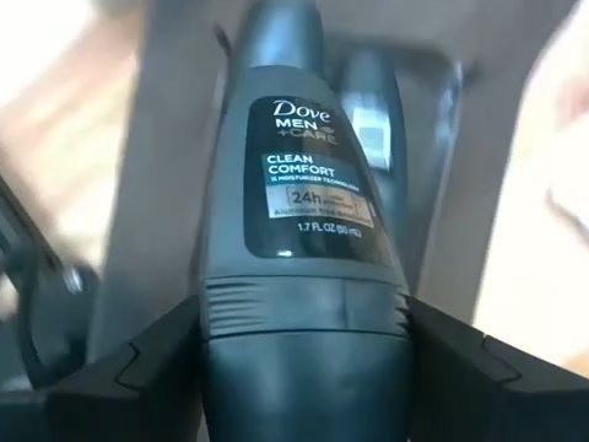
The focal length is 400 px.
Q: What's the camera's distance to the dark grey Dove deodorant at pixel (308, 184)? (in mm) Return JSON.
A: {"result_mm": 84}
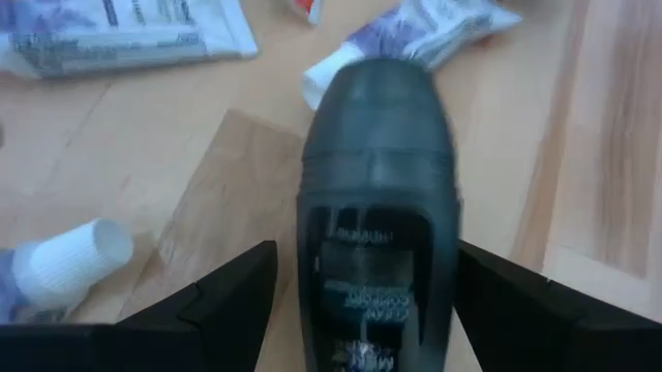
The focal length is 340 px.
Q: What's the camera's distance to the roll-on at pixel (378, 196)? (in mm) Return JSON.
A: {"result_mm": 78}
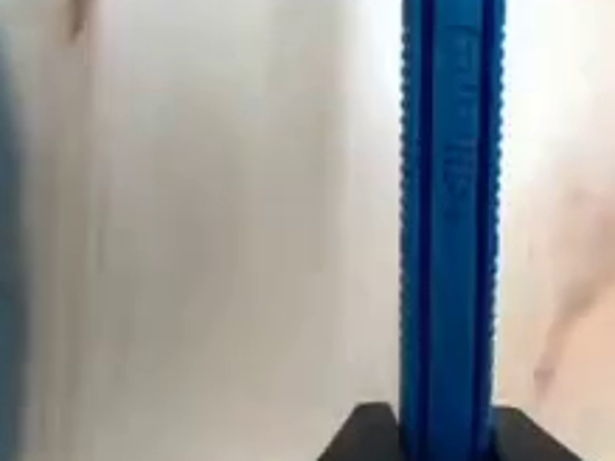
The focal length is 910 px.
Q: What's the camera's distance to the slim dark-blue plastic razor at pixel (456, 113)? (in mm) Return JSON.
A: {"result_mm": 81}
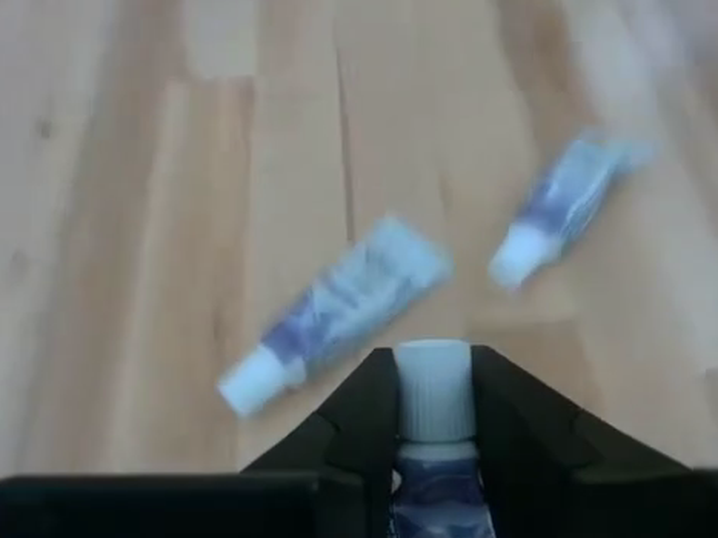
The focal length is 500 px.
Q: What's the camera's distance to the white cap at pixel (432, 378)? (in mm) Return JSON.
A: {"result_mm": 94}
